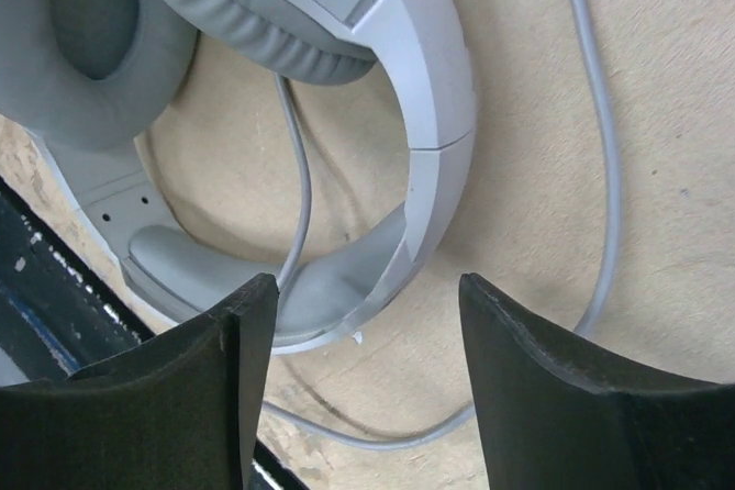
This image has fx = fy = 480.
A person stands opposite the camera, facing it. Is 'reach right from the padded ear cup @ x=225, y=3' the right advice for getting the white headset @ x=60, y=39?
Options: no | yes
Answer:
yes
If the white headset @ x=60, y=39 were picked up and set down right beside the padded ear cup @ x=225, y=3, would it have moved mostly toward the camera or away from the camera?
Options: away from the camera | toward the camera
Answer:
toward the camera
Sorting items by how far they are from the camera, closest first, does the white headset @ x=60, y=39 come after the padded ear cup @ x=225, y=3?
Options: yes | no
Answer:
yes
If the photo is rotated 180 degrees, on which side of the white headset @ x=60, y=39 does the padded ear cup @ x=225, y=3 appear, right or left?
Options: left | right
Answer:
left
